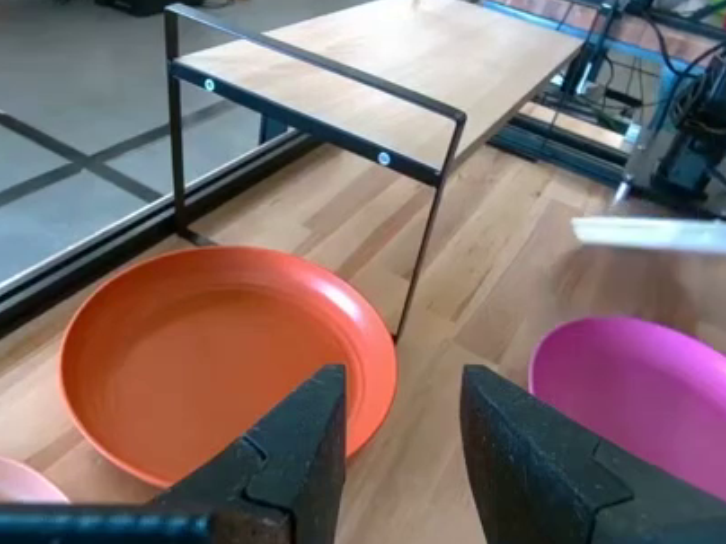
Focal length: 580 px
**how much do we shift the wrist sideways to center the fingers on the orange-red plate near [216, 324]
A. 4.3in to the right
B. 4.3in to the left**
B.

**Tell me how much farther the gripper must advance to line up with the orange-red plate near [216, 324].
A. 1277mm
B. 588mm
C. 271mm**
C.

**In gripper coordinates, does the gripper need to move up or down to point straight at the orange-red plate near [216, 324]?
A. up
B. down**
B.

